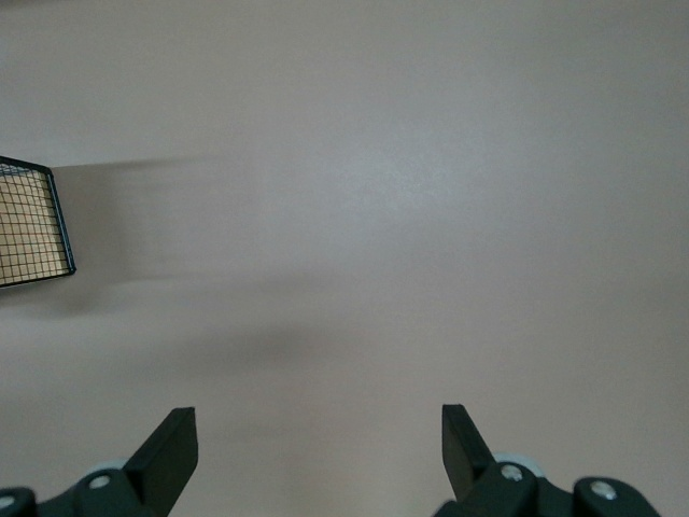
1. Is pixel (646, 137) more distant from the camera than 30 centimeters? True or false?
True.
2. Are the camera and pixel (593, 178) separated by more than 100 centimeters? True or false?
False.
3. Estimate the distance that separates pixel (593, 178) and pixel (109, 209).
About 70.9 centimeters.
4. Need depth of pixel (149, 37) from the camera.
About 57.7 centimeters.
